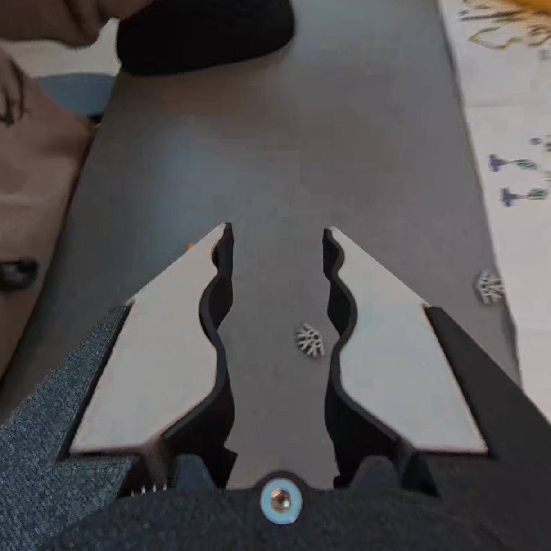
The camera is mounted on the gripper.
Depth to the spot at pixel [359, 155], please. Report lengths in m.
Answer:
It's about 0.286 m away.
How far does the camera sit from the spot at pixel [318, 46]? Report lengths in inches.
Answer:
13.7 in from the camera.
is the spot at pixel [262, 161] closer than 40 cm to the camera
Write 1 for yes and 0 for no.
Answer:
1
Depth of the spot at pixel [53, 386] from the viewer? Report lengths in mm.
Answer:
Roughly 74 mm.
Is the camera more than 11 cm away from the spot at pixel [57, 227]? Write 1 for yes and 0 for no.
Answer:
1
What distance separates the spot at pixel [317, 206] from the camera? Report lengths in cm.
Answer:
Its depth is about 27.1 cm.
